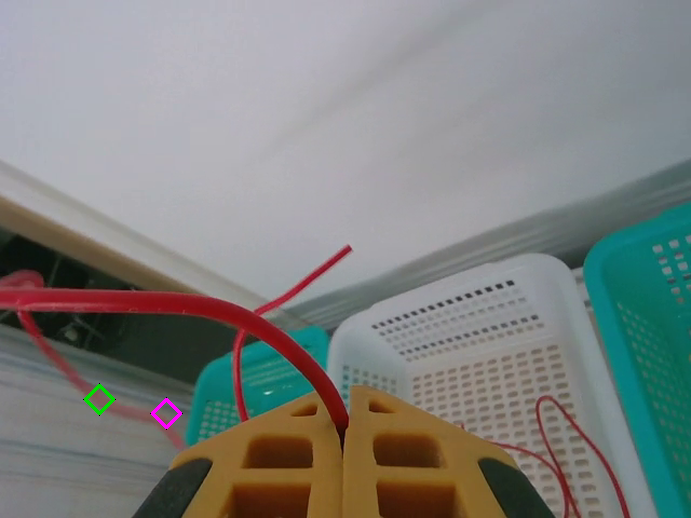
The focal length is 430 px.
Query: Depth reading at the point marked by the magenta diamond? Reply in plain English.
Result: The estimated depth of the point marked by the magenta diamond from the camera is 80.7 centimeters.
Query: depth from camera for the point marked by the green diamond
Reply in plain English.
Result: The picture puts the point marked by the green diamond at a depth of 72.6 centimeters.
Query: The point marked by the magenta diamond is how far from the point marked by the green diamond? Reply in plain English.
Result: The point marked by the magenta diamond lies at a distance from the point marked by the green diamond of about 12.7 centimeters.
